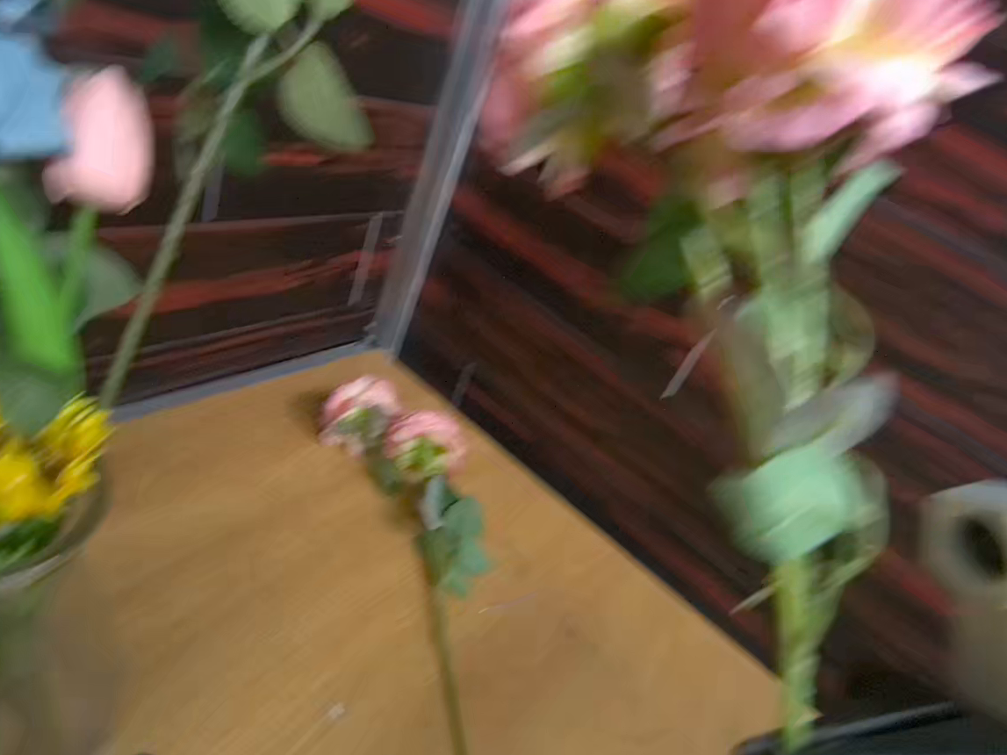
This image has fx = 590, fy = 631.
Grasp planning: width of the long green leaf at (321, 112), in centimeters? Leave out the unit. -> 3.3
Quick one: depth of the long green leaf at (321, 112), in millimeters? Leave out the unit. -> 262
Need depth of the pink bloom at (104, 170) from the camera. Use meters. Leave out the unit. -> 0.214
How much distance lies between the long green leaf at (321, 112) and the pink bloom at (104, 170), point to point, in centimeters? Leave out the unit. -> 9.6
